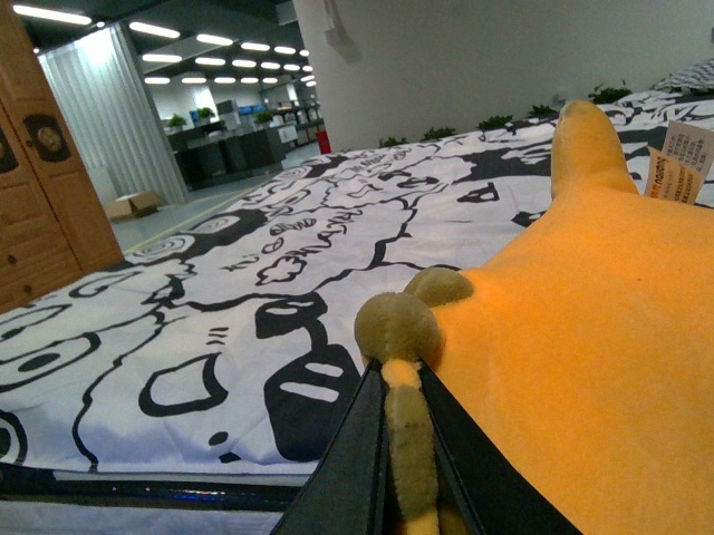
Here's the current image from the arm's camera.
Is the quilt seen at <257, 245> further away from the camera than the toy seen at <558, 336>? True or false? true
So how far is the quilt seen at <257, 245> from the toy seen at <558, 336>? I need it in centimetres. 60.3
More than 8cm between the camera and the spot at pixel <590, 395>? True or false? true
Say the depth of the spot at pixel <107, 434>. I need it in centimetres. 31.8
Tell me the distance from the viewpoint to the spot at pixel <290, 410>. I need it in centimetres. 28.7
